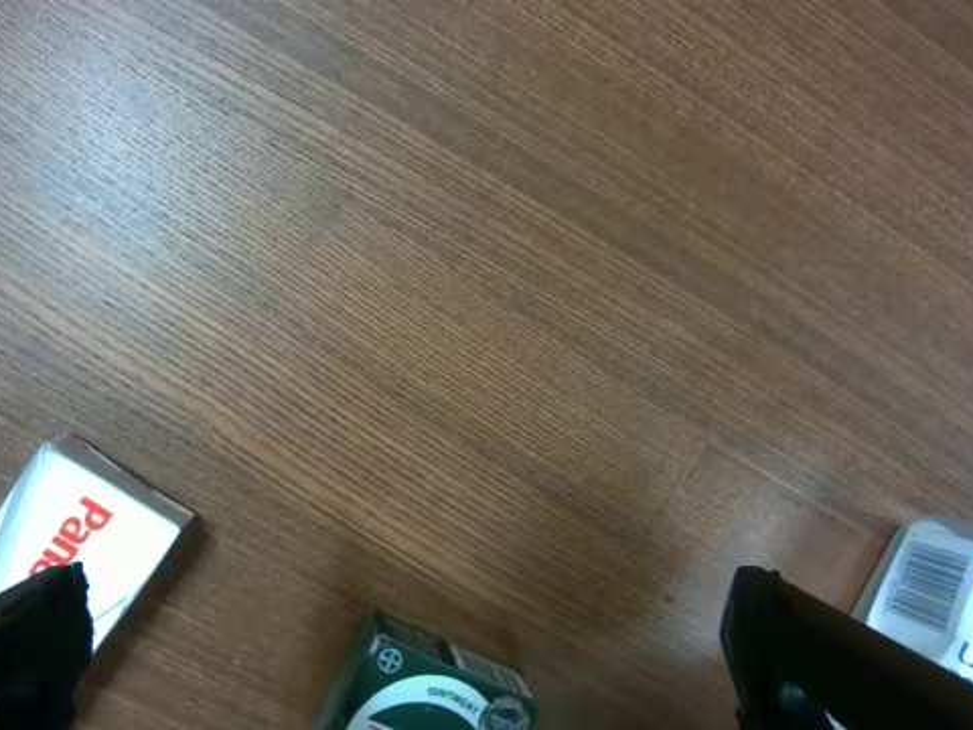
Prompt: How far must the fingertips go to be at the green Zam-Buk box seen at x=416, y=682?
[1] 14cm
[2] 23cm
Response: [1]

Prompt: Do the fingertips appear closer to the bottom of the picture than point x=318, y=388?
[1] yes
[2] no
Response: [1]

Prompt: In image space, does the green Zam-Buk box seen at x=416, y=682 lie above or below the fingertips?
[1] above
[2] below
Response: [2]

